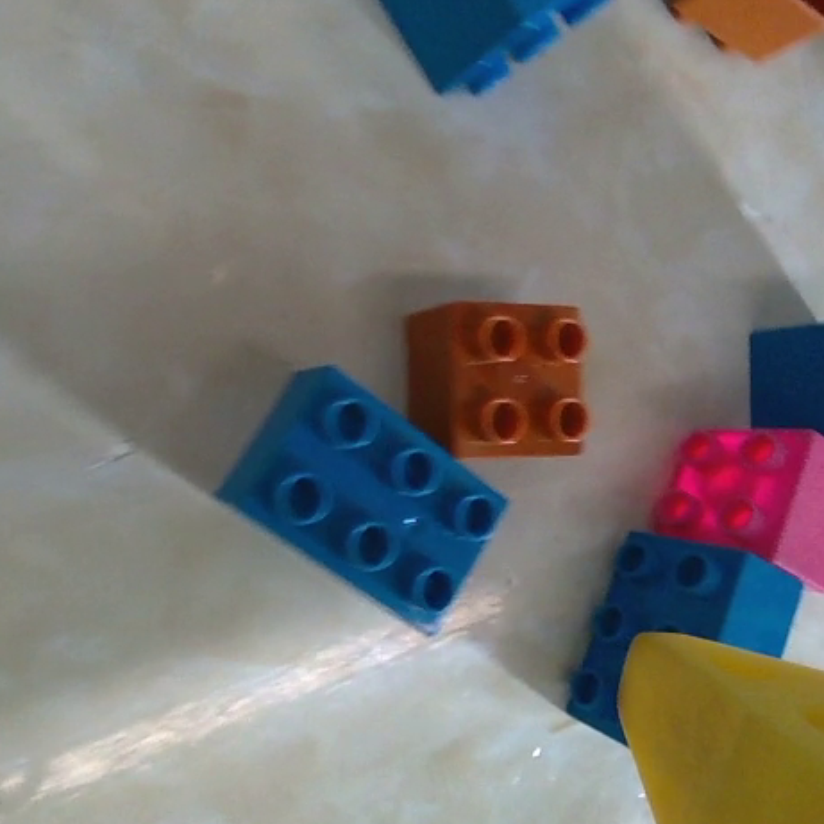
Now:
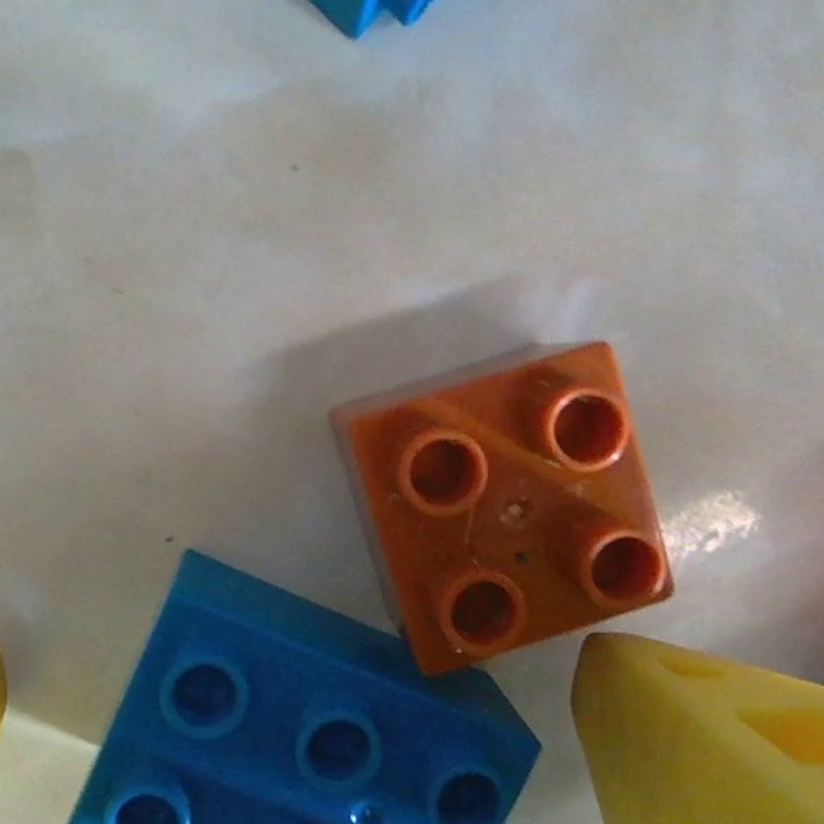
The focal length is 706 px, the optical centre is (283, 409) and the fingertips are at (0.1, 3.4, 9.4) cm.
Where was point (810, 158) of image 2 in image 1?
[648, 233]
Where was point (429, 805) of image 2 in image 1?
[457, 514]
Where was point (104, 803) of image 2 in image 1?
[272, 485]
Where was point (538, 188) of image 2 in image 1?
[520, 209]
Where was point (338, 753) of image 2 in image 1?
[412, 477]
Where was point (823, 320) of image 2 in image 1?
[644, 322]
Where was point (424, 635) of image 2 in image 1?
[463, 431]
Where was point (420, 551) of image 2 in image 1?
[471, 384]
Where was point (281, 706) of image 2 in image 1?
[387, 442]
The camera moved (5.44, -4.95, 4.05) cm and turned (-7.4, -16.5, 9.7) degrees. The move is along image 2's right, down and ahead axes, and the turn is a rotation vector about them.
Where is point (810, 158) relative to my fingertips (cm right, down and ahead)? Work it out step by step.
Match in image 1: (648, 233)
Lens distortion: small
Without the rotation = (648, 233) rotated by (7.4, 16.5, -9.7) degrees = (934, -20)
Parallax in y = -20 - 158 = -178 px
Pixels from centre = -20 - 409 = -429 px
Depth = (focal length × move down - pixels from centre × move ahead) / parallax = (706 × (-4.95) - (-429) × 4.05) / (-178) = (-3494.7 - (-1737.45)) / (-178) = -1757.25 / (-178) = 9.9 cm
Right of the camera ≈ 7.6 cm
Down from the camera ≈ -3.6 cm
From the fingertips = (right, down, depth) - fingertips = (7.6, -3.6, 9.9) - (0.1, 3.4, 9.4) = (7.5, -7.0, 0.5) cm
Between the fingers? no
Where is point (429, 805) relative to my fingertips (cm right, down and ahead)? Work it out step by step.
Match in image 1: (457, 514)
Lens distortion: small
Without the rotation = (457, 514) rotated by (7.4, 16.5, -9.7) degrees = (703, 376)
Parallax in y = 376 - 805 = -429 px
Pixels from centre = 376 - 409 = -33 px
Depth = (focal length × move down - pixels from centre × move ahead) / parallax = (706 × (-4.95) - (-33) × 4.05) / (-429) = (-3494.7 - (-133.65)) / (-429) = -3361.05 / (-429) = 7.8 cm
Right of the camera = (x - centre x) × depth / focal length = (429 - 283) × 7.8 / 706 = 1.6 cm
Down from the camera = (y - centre y) × depth / focal length = (805 - 409) × 7.8 / 706 = 4.4 cm
From the fingertips = (right, down, depth) - fingertips = (1.6, 4.4, 7.8) - (0.1, 3.4, 9.4) = (1.5, 1.0, -1.6) cm
Between the fingers? yes
